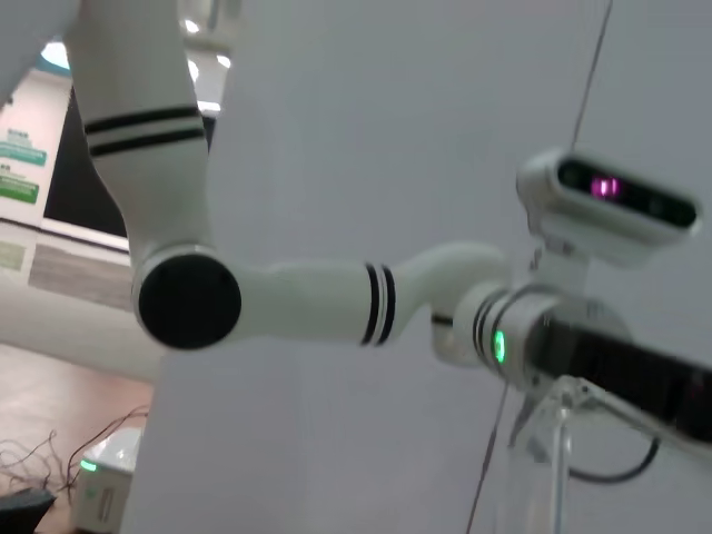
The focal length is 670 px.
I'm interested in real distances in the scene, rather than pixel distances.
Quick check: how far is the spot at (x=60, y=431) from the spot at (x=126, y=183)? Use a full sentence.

From the spot at (x=60, y=431) to the spot at (x=126, y=183) it is 2263 millimetres.

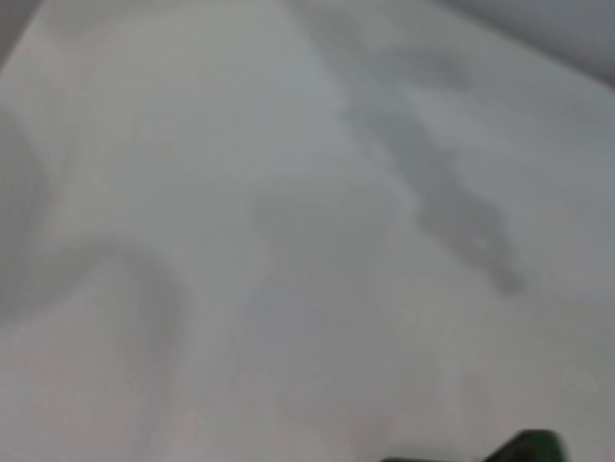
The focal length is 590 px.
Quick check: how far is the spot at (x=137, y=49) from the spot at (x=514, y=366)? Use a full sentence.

From the spot at (x=137, y=49) to the spot at (x=514, y=366) it is 353 millimetres.

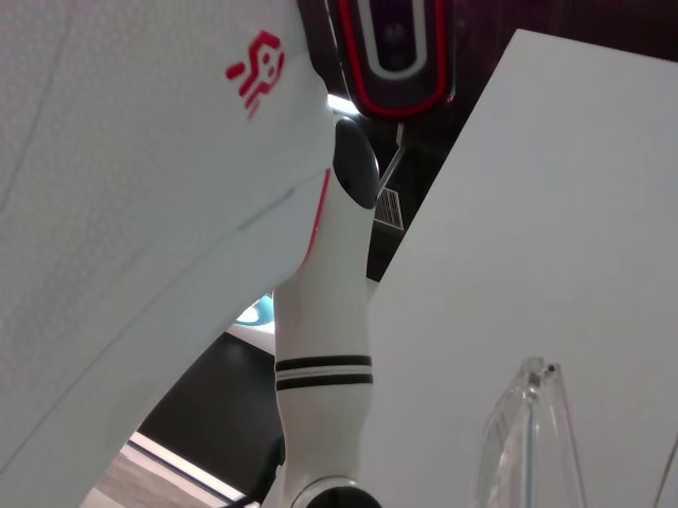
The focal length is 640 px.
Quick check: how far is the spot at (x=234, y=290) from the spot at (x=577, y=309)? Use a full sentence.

From the spot at (x=234, y=290) to the spot at (x=577, y=309) it is 552 millimetres.

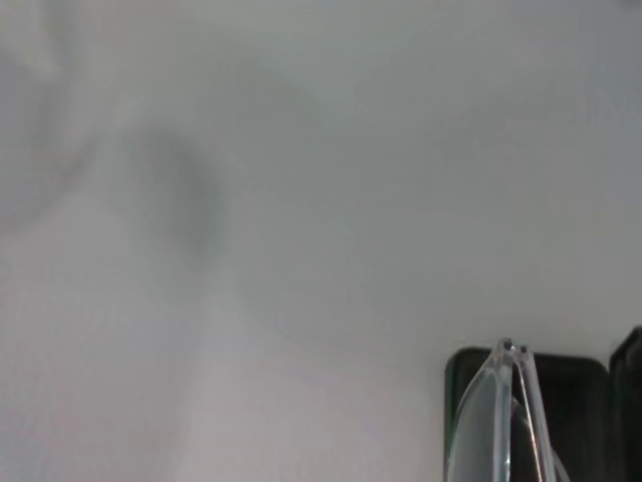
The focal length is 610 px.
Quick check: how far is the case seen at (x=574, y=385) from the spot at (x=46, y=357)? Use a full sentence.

From the case seen at (x=574, y=385) to the spot at (x=46, y=357) it is 226 millimetres.

